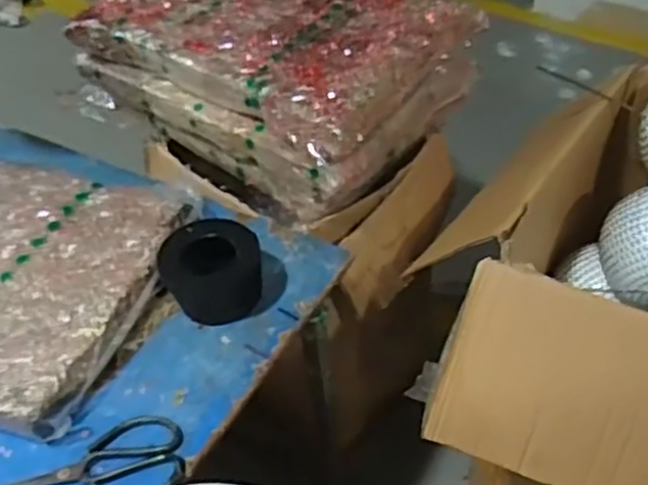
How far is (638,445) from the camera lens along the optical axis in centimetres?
84.1

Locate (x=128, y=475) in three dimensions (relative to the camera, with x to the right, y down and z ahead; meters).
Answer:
(-0.203, 0.246, 0.747)

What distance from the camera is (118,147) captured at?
4.320 feet

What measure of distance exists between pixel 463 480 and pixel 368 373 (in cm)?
31.2

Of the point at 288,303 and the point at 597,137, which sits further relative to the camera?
the point at 597,137

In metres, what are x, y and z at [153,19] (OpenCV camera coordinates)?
(-0.254, -0.339, 1.196)

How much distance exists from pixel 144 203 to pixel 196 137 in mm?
229

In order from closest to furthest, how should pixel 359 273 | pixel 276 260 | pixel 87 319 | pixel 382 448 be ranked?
pixel 87 319, pixel 276 260, pixel 359 273, pixel 382 448

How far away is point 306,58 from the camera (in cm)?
107.4

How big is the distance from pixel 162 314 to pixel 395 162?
456 millimetres

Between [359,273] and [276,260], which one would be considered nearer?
[276,260]

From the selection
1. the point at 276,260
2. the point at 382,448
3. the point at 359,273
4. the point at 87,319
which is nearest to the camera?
the point at 87,319

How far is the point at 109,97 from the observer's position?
1267 mm

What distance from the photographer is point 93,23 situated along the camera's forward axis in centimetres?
121.2

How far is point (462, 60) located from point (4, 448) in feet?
2.748

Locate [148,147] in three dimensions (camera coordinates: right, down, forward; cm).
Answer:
(-28.4, -15.2, 125.8)

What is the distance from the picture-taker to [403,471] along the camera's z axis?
145.6 cm

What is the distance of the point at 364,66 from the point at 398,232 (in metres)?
0.272

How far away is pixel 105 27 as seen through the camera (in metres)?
1.199

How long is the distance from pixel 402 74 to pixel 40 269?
55.4 cm

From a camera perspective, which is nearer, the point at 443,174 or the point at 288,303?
the point at 288,303

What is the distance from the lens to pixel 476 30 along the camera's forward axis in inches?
46.25

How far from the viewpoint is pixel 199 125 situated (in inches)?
44.17
